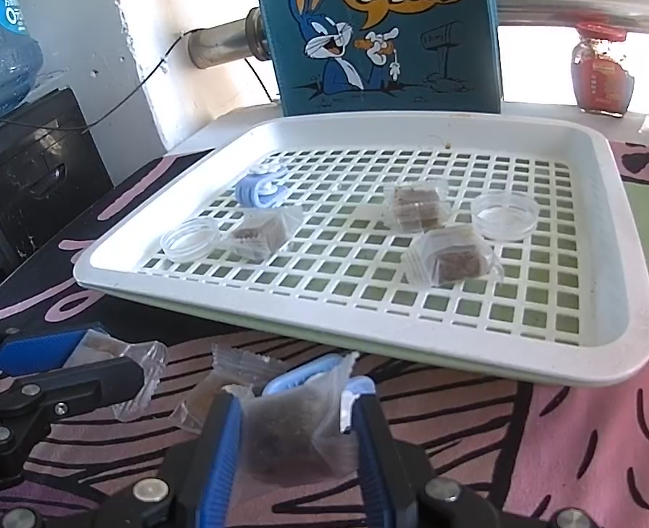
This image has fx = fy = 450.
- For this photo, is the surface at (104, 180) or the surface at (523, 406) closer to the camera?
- The surface at (523, 406)
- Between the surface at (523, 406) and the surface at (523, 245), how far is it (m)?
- Approx. 0.098m
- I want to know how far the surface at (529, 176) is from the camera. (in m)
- Approx. 0.290m
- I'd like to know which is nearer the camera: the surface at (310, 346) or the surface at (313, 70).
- The surface at (310, 346)
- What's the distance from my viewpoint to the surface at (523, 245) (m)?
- Approx. 0.225m
